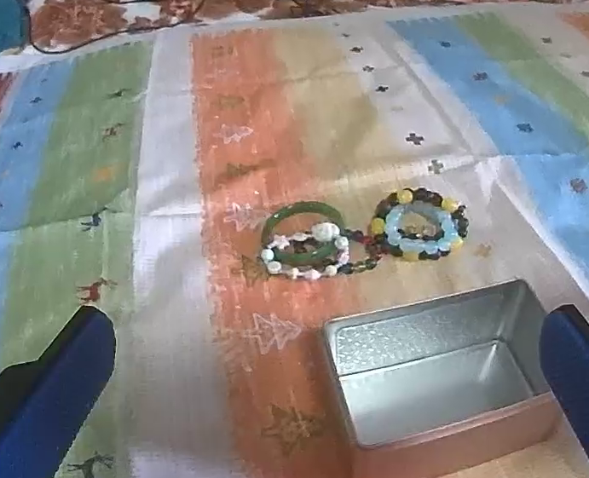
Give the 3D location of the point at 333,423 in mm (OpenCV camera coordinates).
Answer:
(24, 123, 332)

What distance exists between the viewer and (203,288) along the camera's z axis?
42.1 cm

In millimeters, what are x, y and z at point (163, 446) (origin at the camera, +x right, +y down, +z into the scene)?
(-86, 137, 317)

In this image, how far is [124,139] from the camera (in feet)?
1.874

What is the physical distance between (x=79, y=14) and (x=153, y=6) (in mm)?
144

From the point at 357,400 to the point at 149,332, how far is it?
0.535 ft

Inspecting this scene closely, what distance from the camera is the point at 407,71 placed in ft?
2.174

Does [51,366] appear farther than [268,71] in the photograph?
No

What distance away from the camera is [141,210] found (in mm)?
486

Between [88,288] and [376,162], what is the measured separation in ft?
0.993

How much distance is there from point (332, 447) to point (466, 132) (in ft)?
1.260

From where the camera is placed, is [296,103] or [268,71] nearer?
[296,103]

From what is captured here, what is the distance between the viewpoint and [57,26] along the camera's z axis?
81.6 centimetres

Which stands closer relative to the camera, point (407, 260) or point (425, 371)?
point (425, 371)

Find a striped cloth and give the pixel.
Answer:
(532, 81)

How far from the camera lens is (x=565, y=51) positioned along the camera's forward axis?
2.335ft

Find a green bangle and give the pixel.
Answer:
[297, 219]

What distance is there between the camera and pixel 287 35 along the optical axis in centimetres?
75.6

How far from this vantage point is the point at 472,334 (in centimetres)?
35.3
